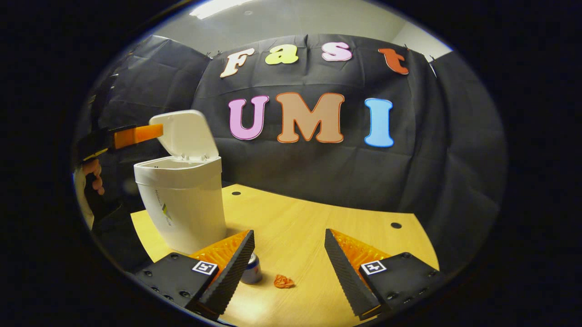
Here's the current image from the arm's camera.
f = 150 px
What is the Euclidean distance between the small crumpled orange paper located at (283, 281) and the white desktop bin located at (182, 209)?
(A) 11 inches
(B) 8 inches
(A)
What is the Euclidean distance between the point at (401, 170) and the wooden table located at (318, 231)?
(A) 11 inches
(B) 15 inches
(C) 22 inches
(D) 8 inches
(C)
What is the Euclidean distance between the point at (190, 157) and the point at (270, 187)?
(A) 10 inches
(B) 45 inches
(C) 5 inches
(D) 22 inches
(D)
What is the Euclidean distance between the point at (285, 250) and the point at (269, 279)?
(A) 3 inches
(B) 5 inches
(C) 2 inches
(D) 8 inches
(B)
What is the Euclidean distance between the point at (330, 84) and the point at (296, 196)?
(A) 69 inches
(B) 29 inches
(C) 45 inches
(B)
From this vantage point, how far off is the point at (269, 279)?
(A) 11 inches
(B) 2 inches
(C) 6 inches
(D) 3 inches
(A)
